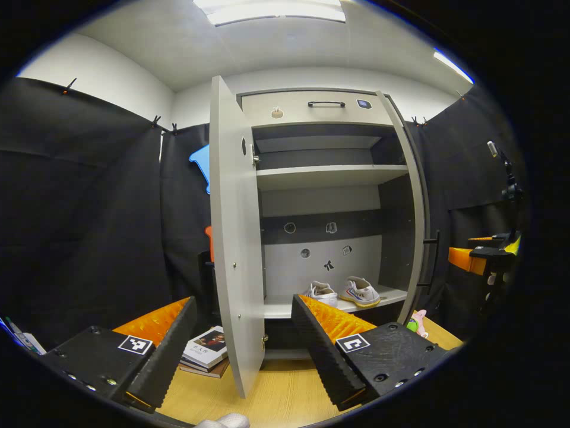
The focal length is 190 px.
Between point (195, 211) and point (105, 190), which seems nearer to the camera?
point (105, 190)

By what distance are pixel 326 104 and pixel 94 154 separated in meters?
0.910

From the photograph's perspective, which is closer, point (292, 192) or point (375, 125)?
point (375, 125)

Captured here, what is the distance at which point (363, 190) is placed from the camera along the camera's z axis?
2.366ft

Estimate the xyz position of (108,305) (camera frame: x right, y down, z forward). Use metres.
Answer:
(-0.693, 0.438, 0.430)

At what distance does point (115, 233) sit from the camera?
1.795 ft

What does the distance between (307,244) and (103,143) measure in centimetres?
99.5

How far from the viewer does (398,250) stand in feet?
1.826

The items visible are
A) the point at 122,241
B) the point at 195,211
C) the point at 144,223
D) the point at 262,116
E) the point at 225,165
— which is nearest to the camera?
the point at 225,165

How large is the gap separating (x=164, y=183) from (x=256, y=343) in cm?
93.7

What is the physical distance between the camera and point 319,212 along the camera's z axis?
0.700 metres

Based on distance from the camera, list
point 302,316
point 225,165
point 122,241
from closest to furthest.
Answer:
point 302,316
point 225,165
point 122,241

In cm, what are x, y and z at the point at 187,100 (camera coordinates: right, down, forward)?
(-84.0, -123.9, 130.5)

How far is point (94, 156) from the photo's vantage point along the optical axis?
442 millimetres

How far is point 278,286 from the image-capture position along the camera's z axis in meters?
0.667

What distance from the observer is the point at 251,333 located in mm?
305

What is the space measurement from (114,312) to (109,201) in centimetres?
55.7

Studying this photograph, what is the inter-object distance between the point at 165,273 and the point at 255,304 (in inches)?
27.13

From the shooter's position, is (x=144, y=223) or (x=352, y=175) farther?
(x=144, y=223)

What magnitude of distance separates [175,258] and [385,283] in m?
0.968

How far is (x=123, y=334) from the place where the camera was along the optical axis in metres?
0.051

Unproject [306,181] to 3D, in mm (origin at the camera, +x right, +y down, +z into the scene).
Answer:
(68, -115, 580)

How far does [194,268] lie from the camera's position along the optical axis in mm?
831
